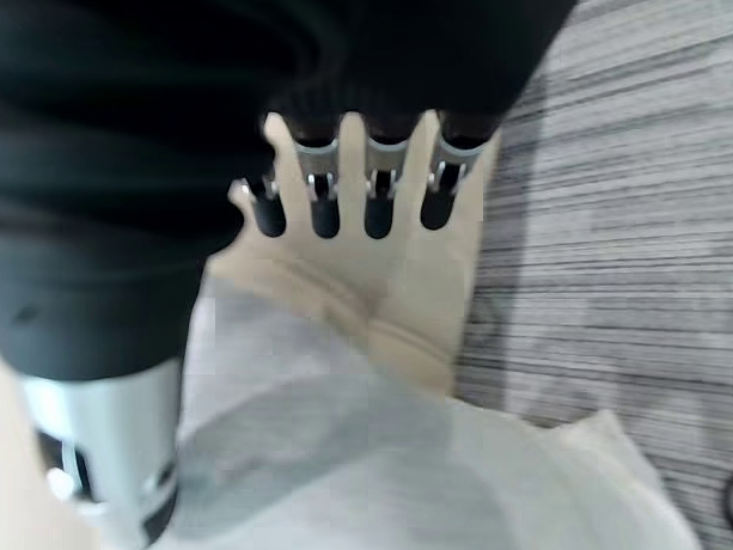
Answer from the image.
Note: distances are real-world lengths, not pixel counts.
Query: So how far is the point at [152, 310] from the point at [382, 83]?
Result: 0.056 m.
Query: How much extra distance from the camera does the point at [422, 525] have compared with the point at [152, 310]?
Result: 0.061 m.
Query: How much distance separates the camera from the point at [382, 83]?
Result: 0.070 m.
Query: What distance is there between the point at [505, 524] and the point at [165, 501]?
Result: 0.120 m.
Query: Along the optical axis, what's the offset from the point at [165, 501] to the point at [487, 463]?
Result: 0.074 m.
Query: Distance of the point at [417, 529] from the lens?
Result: 0.119 m.
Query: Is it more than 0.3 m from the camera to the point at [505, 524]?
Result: No.
